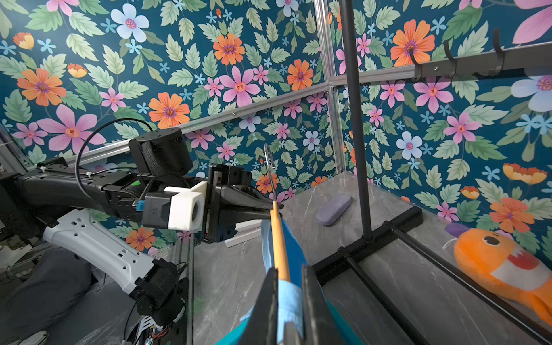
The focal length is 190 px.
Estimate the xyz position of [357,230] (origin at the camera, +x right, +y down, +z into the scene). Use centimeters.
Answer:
(22.9, 18.4, 61.2)

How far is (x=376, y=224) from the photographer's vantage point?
2.033ft

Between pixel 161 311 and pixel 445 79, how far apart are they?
2.760 ft

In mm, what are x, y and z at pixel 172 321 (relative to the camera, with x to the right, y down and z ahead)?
(-274, 346, 469)

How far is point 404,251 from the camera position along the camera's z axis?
51.5cm

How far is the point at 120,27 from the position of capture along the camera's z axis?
1.734 ft

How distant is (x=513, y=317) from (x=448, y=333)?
4.00 inches

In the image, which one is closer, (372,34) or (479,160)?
(479,160)

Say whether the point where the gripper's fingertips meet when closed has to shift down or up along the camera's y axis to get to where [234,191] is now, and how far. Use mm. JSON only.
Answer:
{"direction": "up", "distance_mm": 22}

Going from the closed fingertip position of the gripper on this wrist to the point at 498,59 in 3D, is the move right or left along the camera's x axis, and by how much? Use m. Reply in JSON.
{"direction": "right", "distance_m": 0.381}

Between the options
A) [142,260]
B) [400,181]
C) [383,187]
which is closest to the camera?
[142,260]

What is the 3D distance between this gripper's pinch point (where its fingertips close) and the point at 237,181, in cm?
21.5

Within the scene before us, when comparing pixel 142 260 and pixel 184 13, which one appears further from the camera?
pixel 184 13

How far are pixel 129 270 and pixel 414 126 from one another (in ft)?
2.641

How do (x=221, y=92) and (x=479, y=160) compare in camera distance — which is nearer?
(x=479, y=160)

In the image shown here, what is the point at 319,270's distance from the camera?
479 millimetres

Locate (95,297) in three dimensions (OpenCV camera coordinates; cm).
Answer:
(-60.4, 38.2, 61.6)

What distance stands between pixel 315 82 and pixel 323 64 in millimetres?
71

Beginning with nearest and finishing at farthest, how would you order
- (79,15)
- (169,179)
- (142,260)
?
(169,179) < (142,260) < (79,15)

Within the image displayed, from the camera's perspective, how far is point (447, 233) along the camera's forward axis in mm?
534

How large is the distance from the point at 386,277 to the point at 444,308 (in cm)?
10.9

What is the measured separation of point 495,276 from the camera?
13.28 inches

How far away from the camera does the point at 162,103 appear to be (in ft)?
2.018

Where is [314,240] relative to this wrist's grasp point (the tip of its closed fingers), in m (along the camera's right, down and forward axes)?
(0.094, 0.165, 0.524)

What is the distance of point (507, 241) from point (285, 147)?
0.677m

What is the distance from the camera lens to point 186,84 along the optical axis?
24.71 inches

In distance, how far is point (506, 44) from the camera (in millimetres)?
342
